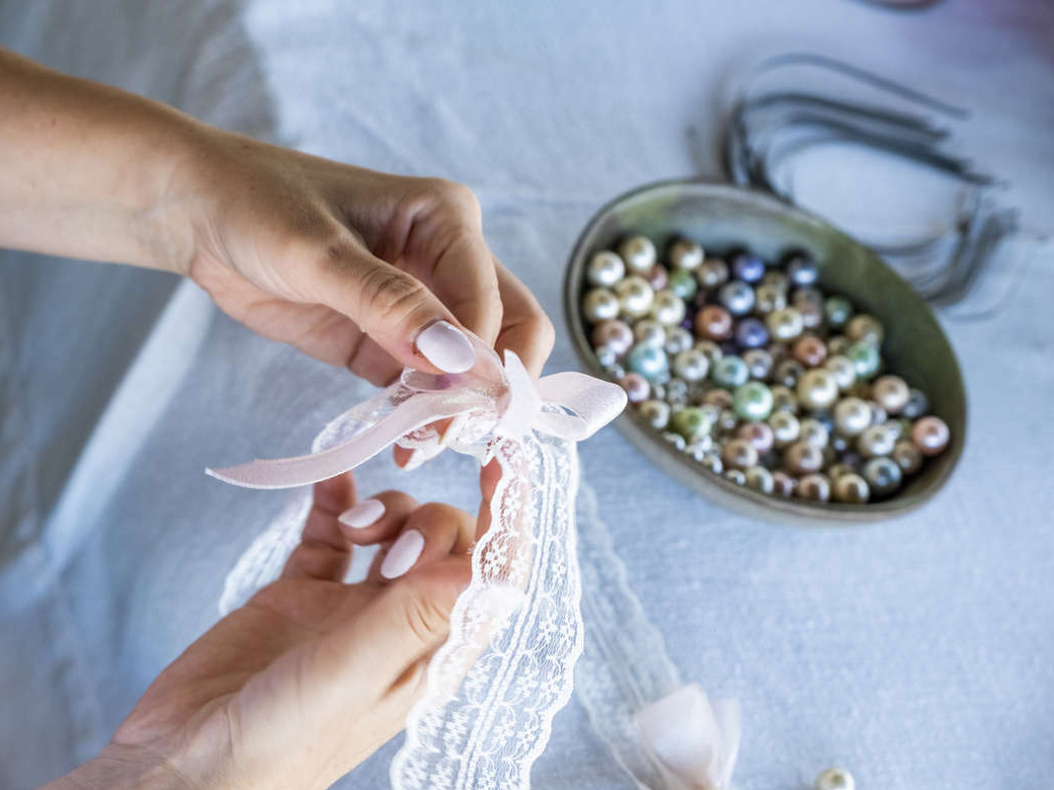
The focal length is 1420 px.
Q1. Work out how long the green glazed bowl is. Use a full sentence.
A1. The estimated length of the green glazed bowl is 151 mm.

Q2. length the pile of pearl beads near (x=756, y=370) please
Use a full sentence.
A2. Judging from the image, the pile of pearl beads near (x=756, y=370) is about 134 mm long.

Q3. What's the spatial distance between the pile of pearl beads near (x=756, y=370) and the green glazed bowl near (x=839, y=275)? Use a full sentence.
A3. Taking depth into account, the pile of pearl beads near (x=756, y=370) and the green glazed bowl near (x=839, y=275) are 47 mm apart.

